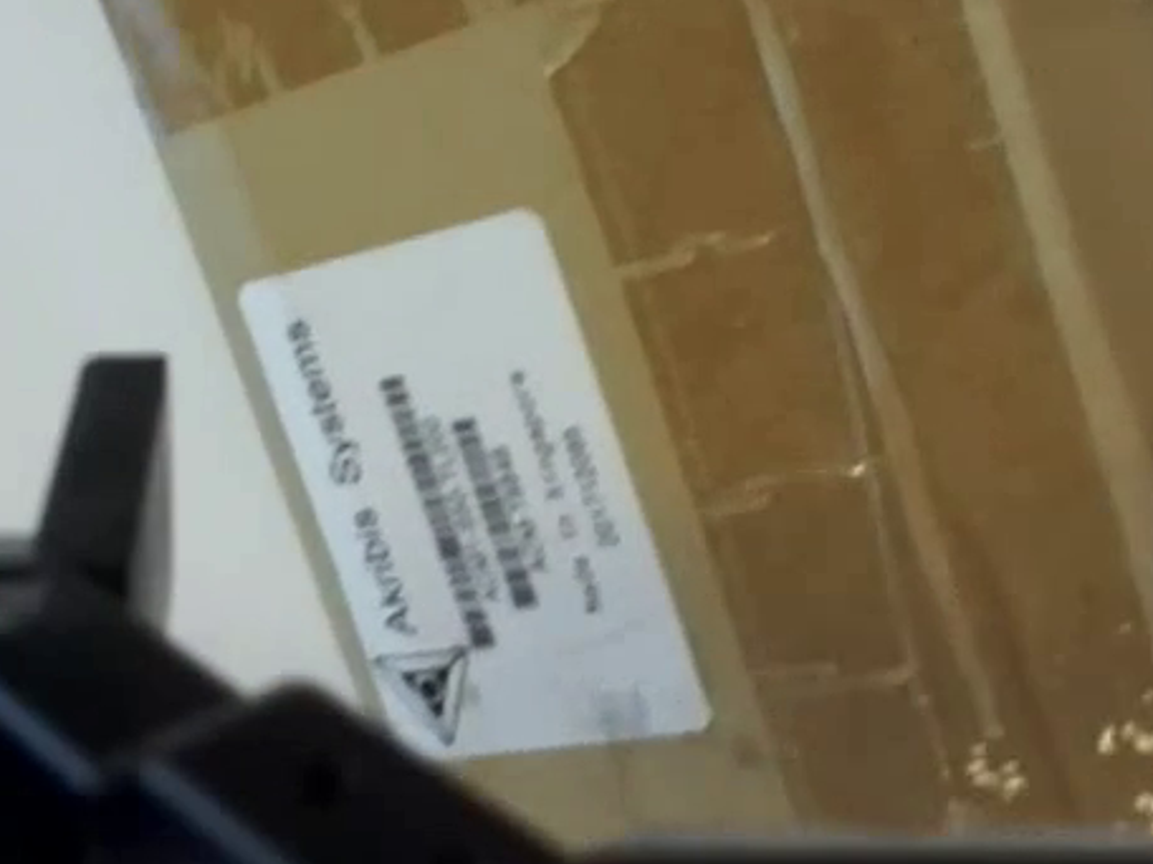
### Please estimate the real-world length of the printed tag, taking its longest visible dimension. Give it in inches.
roughly 2.9 inches

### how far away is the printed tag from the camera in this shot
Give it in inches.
roughly 9.9 inches

